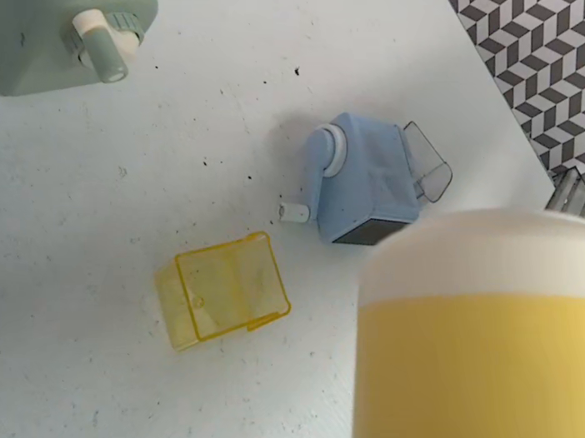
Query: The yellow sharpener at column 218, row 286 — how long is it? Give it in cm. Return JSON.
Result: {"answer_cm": 7.7}
